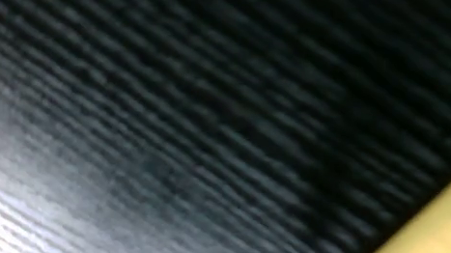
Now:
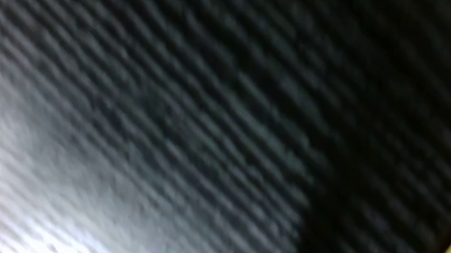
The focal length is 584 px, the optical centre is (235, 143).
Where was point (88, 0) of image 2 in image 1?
[91, 90]
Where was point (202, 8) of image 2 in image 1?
[186, 77]
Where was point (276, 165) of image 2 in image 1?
[279, 201]
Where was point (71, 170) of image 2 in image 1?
[103, 237]
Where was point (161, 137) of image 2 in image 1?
[174, 194]
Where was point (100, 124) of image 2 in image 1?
[120, 192]
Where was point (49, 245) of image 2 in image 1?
out of view
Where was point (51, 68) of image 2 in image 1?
[71, 152]
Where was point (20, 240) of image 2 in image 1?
out of view
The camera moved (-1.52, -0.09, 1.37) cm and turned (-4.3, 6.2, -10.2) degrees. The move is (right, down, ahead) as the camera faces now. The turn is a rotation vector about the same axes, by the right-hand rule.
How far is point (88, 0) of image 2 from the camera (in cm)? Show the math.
Same point in image 1: (91, 90)
Lens distortion: small
Corrected for the turn = (91, 90) rotated by (4.3, -6.2, 10.2) degrees = (36, 11)
Disparity in x = 36 - 88 = -52 px
Pixels from centre = 36 - 235 = -199 px
Depth = (focal length * move right - pixels from centre * move ahead) / disparity = (584 * (-1.52) - (-199) * 1.37) / (-52) = (-887.68 - (-272.63)) / (-52) = -615.05 / (-52) = 11.8 cm
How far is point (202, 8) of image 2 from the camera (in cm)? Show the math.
Same point in image 1: (186, 77)
Lens distortion: small
Corrected for the turn = (186, 77) rotated by (4.3, -6.2, 10.2) degrees = (138, 17)
Disparity in x = 138 - 202 = -64 px
Pixels from centre = 138 - 235 = -97 px
Depth = (focal length * move right - pixels from centre * move ahead) / disparity = (584 * (-1.52) - (-97) * 1.37) / (-64) = (-887.68 - (-132.89)) / (-64) = -754.79 / (-64) = 11.8 cm
